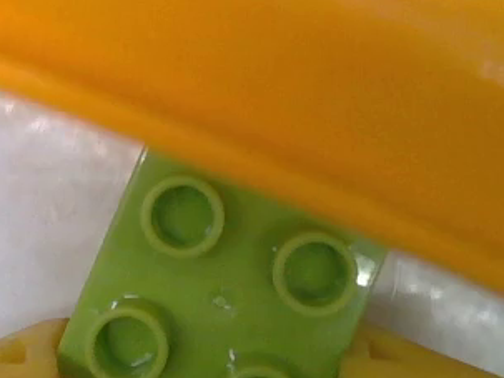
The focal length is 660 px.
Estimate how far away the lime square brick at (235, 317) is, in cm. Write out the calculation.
Physical size ≈ 3.0 cm
Edges: (97, 259), (338, 361)
Apparent size = √((338 - 97)² + (361 - 259)²) = 262 px
Distance from the camera = focal length · physical size / apparent size = 660 · 3.0 / 262 = 7.6 cm
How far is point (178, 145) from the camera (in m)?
0.07
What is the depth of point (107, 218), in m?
0.10
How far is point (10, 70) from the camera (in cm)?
6.8
